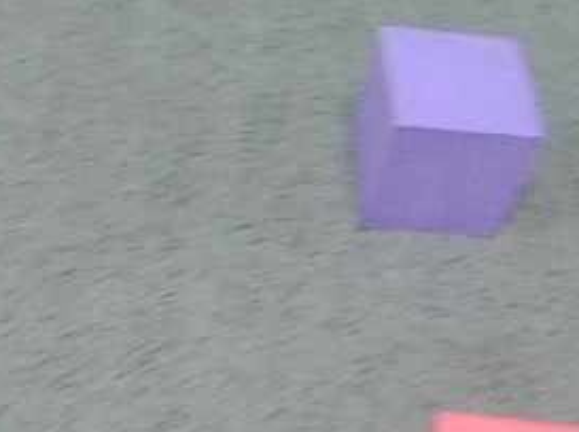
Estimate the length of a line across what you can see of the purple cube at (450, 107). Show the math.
Physical size ≈ 8.2 cm
Endpoints: (443, 232), (455, 35)
Size in pixels = √((455 − 443)² + (232 − 35)²) = 197 px
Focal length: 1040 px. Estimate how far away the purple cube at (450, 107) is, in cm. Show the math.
Depth = focal length × physical size / size in pixels = 1040 × 8.2 / 197 = 43.3 cm
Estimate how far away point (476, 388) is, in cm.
39.3
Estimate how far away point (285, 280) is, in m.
0.411
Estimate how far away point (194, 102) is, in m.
0.468
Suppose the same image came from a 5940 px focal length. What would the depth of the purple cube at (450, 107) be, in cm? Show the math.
Depth = focal length × physical size / size in pixels = 5940 × 8.2 / 197 = 247.2 cm
